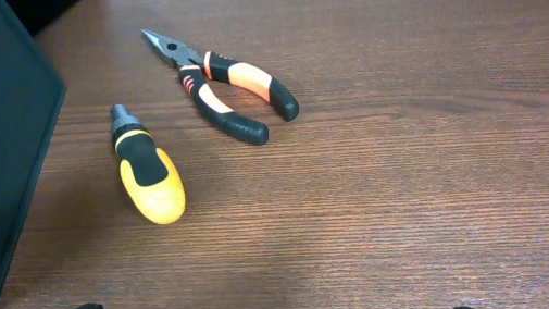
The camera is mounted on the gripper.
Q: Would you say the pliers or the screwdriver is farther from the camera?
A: Given the pliers and the screwdriver, the farther one from the lens is the pliers.
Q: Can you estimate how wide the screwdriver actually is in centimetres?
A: Edge to edge, the screwdriver spans 2.8 centimetres.
